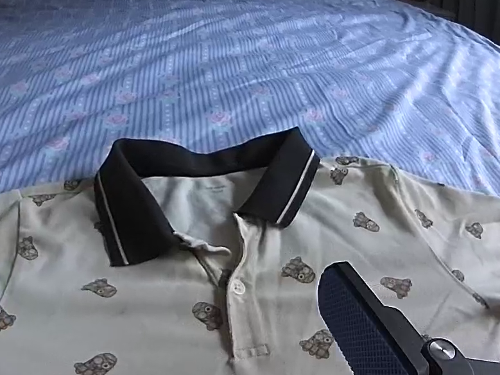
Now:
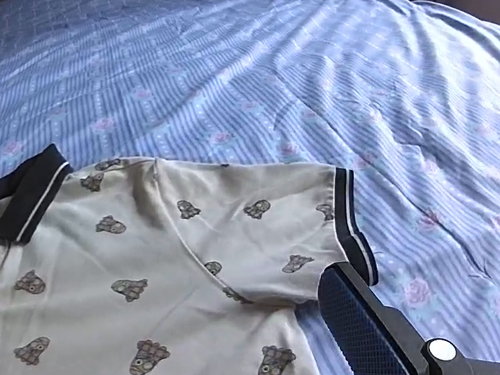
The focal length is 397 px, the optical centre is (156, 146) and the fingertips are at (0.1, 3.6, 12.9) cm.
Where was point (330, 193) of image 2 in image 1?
out of view
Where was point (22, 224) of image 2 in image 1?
[281, 206]
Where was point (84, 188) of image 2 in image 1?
[331, 180]
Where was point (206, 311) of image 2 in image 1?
[463, 312]
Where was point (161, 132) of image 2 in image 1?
[378, 139]
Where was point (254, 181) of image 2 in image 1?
[465, 204]
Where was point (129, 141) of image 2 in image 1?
[352, 140]
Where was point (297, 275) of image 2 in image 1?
out of view
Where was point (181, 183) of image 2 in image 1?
[414, 193]
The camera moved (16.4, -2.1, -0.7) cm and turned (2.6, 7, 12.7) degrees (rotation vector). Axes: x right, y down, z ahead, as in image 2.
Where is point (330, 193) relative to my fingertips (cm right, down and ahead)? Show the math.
Match in image 1: out of view, so can't triangulate
Estimated depth ≈ 27.5 cm
Right of the camera ≈ 13.0 cm
Down from the camera ≈ 3.5 cm
Offset = (right, down, depth) − fingertips = (13.0, 3.5, 27.5) − (0.1, 3.6, 12.9) = (12.9, -0.1, 14.6) cm
If I closed now, would that point be between the fingertips? no
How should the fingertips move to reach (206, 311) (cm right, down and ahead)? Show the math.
Match in image 1: (463, 312)
Lens distortion: too large to triangulate
Estimated depth ≈ 20.8 cm
Right of the camera ≈ 2.9 cm
Down from the camera ≈ 9.3 cm
Offset = (right, down, depth) − fingertips = (2.9, 9.3, 20.8) − (0.1, 3.6, 12.9) = (2.8, 5.7, 7.9) cm
If I closed now, would that point be between the fingertips? no
